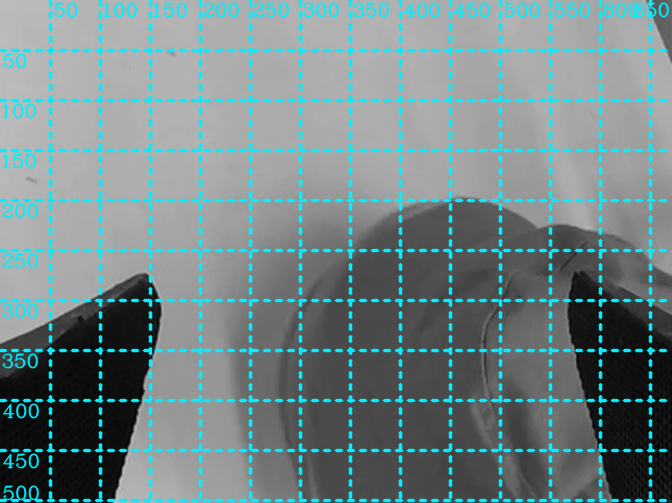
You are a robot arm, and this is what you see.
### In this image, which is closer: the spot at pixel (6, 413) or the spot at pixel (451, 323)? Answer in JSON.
{"value": "spot at pixel (6, 413)"}

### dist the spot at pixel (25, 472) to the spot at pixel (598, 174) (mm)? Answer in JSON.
{"value_mm": 708}

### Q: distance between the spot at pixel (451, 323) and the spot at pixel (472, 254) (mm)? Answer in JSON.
{"value_mm": 44}

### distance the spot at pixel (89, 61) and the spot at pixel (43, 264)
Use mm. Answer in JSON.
{"value_mm": 165}

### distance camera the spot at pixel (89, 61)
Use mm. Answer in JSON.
{"value_mm": 524}

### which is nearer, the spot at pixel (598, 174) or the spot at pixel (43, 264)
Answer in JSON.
{"value": "spot at pixel (43, 264)"}

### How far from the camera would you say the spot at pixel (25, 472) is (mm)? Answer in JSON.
{"value_mm": 95}

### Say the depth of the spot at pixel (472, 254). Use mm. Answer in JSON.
{"value_mm": 343}

